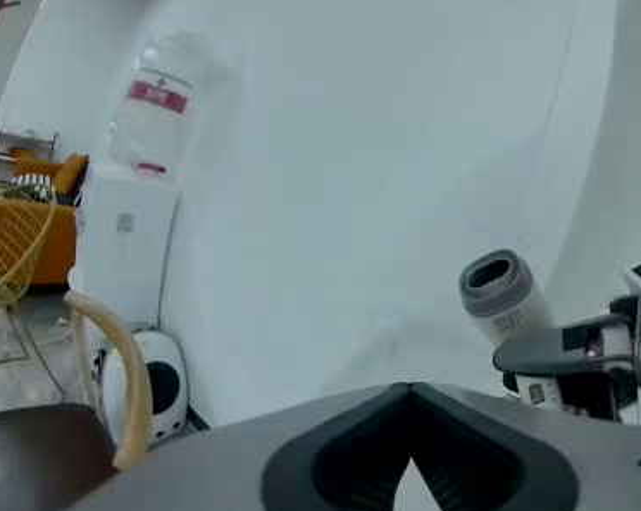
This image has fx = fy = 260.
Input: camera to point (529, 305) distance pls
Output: Close to 17.2 cm.
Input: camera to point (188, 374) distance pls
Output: Close to 91.3 cm.
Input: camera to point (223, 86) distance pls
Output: Close to 83.9 cm.
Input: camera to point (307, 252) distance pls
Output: Close to 60.2 cm.
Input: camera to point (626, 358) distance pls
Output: Close to 8.4 cm.
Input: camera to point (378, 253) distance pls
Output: Close to 50.3 cm.
